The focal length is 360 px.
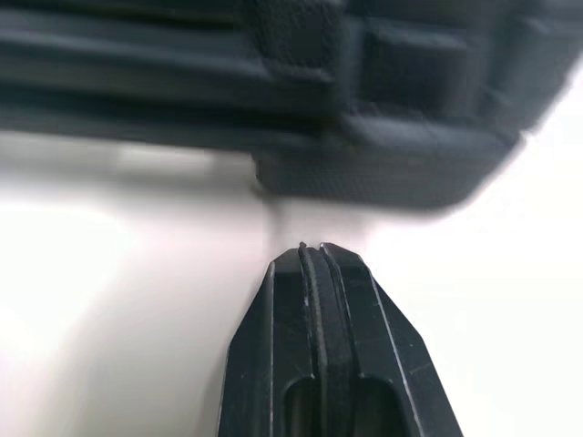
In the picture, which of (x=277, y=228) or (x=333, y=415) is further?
(x=277, y=228)

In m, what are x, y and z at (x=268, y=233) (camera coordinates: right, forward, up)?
(-0.006, 0.098, -0.004)

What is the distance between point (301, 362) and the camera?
0.057 metres

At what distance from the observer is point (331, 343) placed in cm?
6.1

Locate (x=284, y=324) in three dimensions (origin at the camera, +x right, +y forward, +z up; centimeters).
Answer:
(-0.1, 6.3, -1.8)

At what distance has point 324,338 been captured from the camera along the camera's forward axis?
0.061 m

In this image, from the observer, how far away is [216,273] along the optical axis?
96 millimetres

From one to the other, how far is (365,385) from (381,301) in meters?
0.016

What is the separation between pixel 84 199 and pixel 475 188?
0.103 metres

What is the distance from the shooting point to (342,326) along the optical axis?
63 millimetres

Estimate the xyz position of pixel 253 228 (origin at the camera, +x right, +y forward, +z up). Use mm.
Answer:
(-10, 101, -2)

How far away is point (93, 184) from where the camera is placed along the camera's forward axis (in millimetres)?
102

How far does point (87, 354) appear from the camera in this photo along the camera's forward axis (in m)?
0.083

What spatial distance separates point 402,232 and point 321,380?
59 millimetres

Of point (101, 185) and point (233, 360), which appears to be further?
point (101, 185)

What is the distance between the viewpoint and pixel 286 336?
0.200 feet

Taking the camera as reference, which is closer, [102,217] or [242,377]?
[242,377]

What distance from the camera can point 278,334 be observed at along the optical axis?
0.201 feet

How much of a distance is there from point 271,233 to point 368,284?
1.38 inches

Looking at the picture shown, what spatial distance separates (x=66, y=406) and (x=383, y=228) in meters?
0.090
